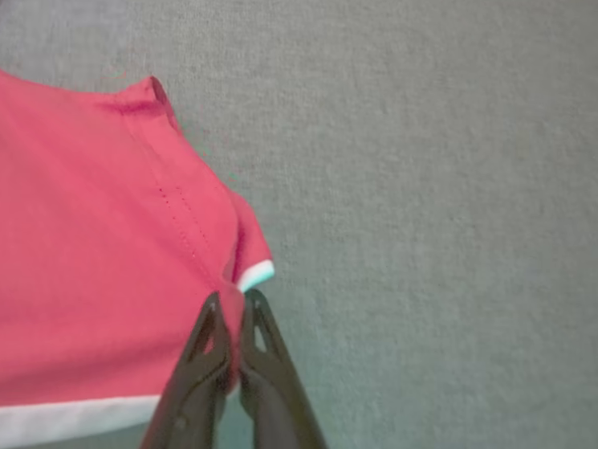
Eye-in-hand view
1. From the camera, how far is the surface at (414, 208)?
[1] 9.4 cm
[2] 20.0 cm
2
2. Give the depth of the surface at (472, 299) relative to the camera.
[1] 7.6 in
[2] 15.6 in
1
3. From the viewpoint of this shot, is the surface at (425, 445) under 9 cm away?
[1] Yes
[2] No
2
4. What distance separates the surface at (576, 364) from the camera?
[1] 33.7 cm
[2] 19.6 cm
2
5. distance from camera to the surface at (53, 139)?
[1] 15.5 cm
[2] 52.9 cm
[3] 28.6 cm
1
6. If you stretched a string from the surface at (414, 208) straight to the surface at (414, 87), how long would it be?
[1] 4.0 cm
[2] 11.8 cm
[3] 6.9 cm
3
